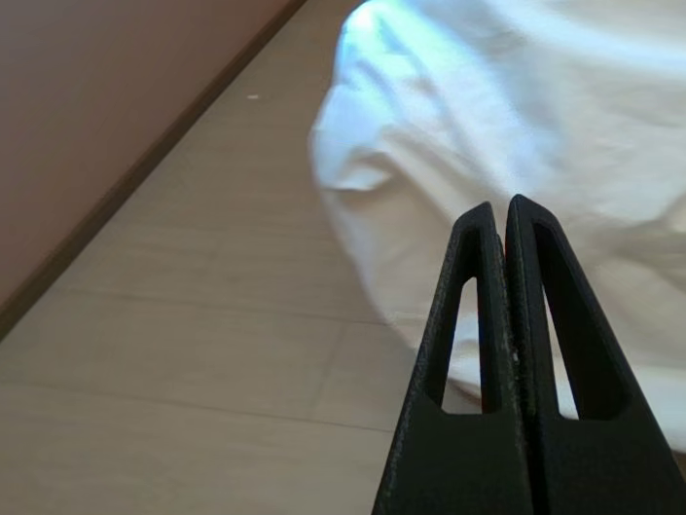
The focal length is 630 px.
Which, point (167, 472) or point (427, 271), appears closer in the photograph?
point (427, 271)

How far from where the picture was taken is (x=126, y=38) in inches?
54.66

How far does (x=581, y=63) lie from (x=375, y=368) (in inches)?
26.67

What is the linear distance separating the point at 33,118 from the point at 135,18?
357 mm

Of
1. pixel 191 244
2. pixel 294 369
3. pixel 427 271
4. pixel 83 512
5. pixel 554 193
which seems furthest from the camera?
pixel 191 244

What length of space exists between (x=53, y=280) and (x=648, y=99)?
1.139 metres

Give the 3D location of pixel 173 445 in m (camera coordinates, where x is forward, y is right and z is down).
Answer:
(0.945, -0.232, 0.264)

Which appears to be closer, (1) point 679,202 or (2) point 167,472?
(1) point 679,202

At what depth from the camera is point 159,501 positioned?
0.884 meters

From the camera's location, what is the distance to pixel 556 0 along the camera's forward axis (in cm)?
39.2

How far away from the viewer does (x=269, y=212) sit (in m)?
1.325

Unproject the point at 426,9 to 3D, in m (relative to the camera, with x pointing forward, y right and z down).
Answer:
(0.468, 0.063, -0.185)

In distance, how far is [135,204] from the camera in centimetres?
140.4

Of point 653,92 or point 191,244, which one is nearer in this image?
point 653,92

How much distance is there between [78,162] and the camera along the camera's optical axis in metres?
1.293

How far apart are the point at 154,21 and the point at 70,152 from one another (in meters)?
0.382

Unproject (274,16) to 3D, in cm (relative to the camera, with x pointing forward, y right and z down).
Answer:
(200.8, -20.1, -74.4)

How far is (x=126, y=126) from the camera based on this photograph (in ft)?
4.642

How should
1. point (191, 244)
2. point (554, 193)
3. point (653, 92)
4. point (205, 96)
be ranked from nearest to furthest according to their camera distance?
point (653, 92)
point (554, 193)
point (191, 244)
point (205, 96)

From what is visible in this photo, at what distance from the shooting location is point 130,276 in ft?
4.038

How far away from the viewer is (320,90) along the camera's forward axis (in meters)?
1.698

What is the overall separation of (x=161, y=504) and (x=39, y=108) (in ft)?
2.369

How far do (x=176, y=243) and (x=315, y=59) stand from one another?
806 millimetres
